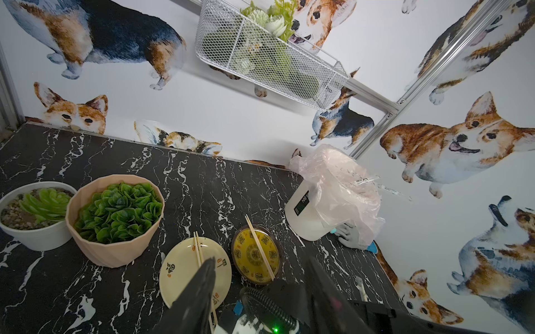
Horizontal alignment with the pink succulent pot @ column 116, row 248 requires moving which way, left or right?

left

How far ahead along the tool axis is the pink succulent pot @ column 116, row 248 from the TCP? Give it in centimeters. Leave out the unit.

14.1

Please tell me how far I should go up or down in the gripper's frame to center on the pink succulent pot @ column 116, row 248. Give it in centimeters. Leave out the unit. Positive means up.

-15.5

